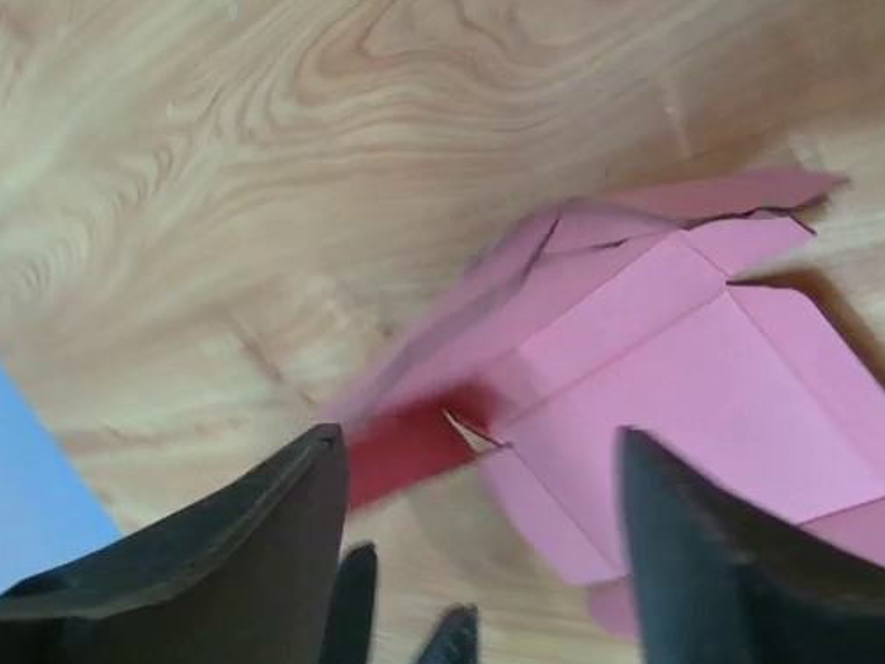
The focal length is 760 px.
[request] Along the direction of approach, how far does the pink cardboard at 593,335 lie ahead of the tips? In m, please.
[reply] 0.084 metres ahead.
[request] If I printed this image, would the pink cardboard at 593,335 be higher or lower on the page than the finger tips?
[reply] In the image, the pink cardboard at 593,335 appears higher than the finger tips.
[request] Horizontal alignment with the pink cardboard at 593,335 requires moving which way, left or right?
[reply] Right!
